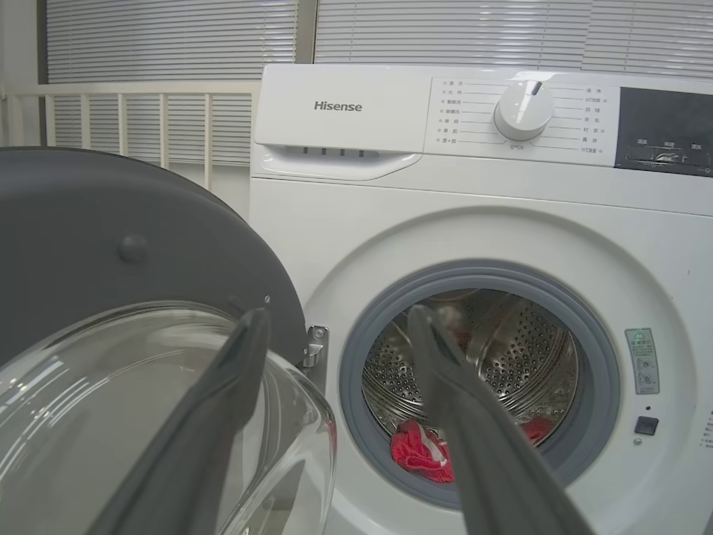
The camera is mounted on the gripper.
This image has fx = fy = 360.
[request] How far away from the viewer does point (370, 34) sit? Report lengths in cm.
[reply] 124.2 cm.
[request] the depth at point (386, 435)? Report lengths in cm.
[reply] 55.9 cm.
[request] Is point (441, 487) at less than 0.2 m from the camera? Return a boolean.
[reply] False
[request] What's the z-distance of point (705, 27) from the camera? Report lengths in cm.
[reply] 109.1 cm.
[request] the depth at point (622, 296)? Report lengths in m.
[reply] 0.415 m.
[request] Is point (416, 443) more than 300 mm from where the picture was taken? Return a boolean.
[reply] True
